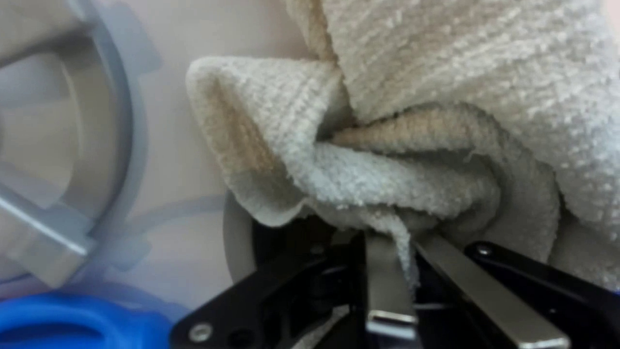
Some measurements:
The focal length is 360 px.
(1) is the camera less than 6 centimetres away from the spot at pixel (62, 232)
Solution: no
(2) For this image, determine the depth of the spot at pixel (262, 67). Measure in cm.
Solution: around 10.6 centimetres
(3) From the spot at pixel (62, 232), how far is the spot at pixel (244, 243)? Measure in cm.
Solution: around 6.2 centimetres
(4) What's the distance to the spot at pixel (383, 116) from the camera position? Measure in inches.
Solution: around 4.2 inches
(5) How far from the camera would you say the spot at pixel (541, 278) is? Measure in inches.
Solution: around 4.2 inches
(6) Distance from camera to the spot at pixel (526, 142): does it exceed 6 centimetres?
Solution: yes
